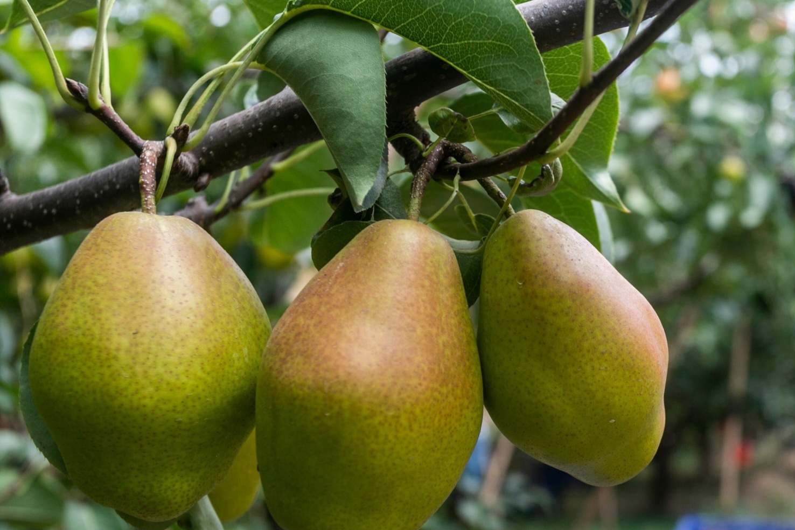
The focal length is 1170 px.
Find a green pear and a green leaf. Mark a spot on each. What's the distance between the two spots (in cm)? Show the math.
Green pear: pixel (371, 393), depth ≈ 33.7 cm
Green leaf: pixel (337, 92), depth ≈ 35.6 cm
Offset in the image plane ≈ 9.2 cm
Depth offset = 35.6 - 33.7 = 1.9 cm
Straight-line distance = √(offset in the image plane² + depth offset²) = √(9.2² + 1.9²) = 9.4 cm
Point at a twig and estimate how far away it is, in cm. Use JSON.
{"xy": [234, 196], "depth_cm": 44.4}
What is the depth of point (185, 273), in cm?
34.7
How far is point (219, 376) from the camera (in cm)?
34.5
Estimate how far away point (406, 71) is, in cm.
37.6
